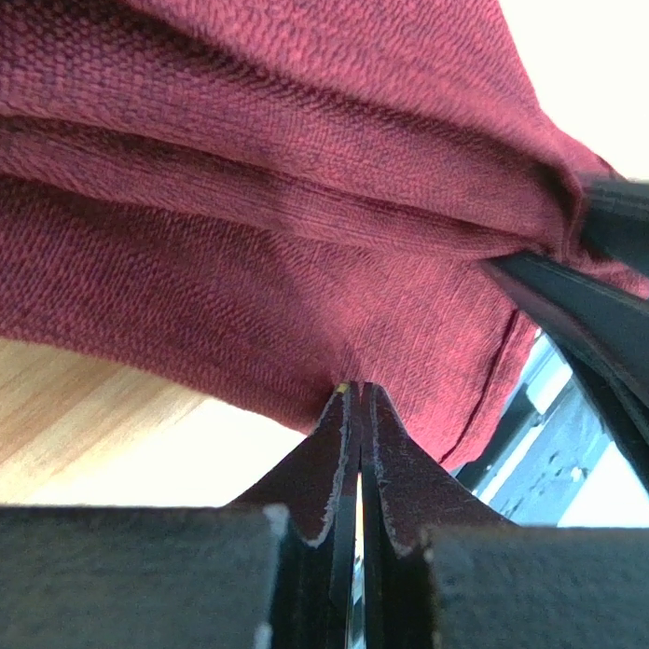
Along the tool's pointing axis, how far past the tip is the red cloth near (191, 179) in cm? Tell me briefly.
Looks like 0.5 cm.

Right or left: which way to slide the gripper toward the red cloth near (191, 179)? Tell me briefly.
I'm going with left.

